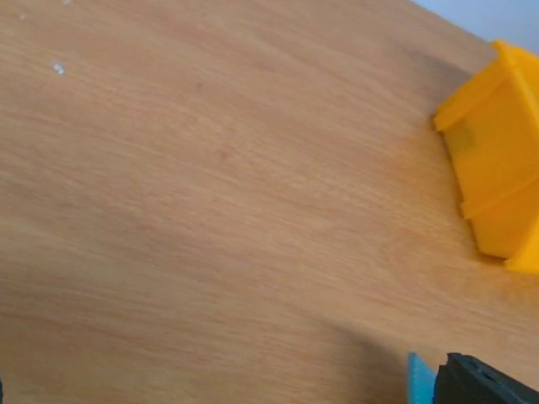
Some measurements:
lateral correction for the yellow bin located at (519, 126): 21.3cm right
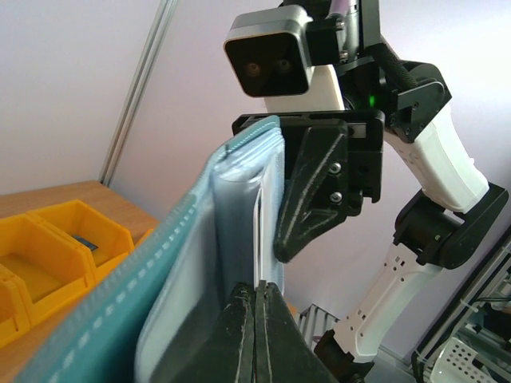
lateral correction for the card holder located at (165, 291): 2.2cm left
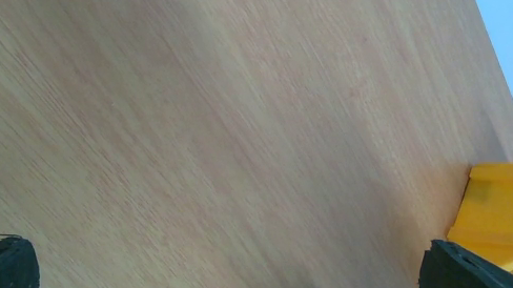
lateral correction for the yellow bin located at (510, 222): 27.0cm right
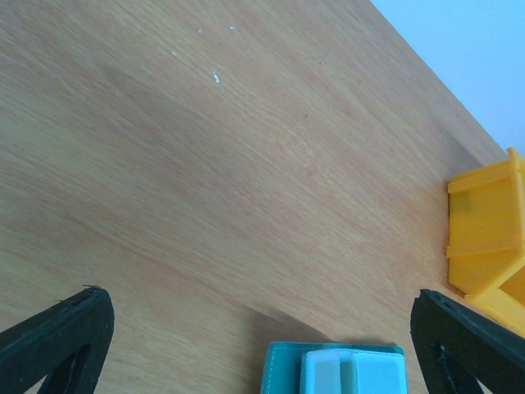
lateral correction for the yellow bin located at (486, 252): 22.5cm right
